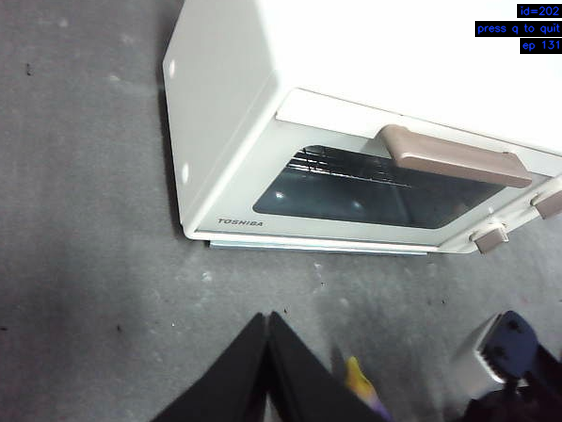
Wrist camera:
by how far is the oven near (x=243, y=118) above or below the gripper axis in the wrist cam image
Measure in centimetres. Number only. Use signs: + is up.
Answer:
+3.8
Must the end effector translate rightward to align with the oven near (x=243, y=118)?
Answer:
no
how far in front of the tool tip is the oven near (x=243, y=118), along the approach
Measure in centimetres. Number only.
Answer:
16.5
